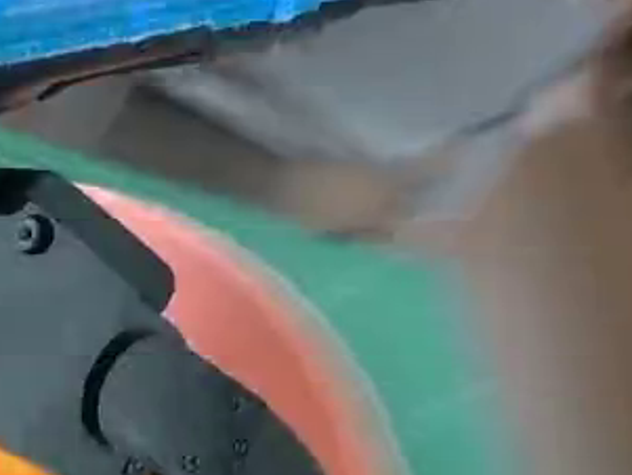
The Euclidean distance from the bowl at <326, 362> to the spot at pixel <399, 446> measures 128 mm.
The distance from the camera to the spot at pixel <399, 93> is 1092 mm.
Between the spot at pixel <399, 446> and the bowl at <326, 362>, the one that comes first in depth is the bowl at <326, 362>.
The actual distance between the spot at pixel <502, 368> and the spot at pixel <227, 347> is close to 1437 mm.
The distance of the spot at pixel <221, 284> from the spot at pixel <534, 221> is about 1921 mm.
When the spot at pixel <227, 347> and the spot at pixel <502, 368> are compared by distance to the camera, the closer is the spot at pixel <227, 347>.
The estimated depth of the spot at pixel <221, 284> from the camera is 312 mm.
